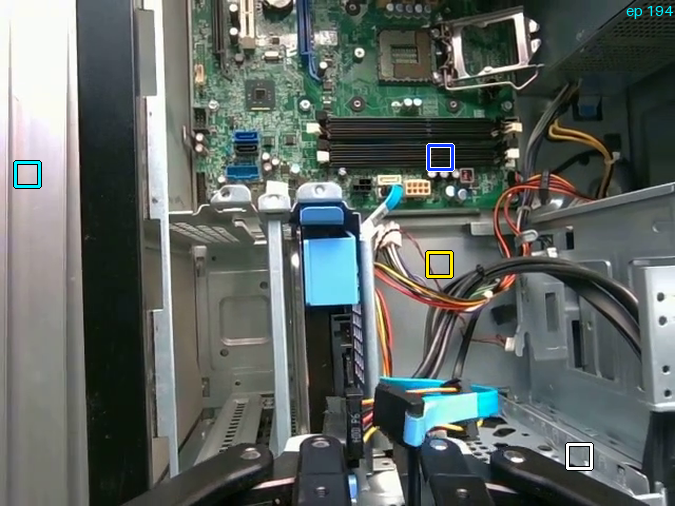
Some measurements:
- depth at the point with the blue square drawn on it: 12.4 in
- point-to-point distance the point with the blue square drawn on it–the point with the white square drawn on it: 8.3 in
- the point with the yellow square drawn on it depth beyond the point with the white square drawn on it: 4.4 in
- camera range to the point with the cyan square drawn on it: 12.0 in
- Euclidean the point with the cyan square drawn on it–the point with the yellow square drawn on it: 12.5 in
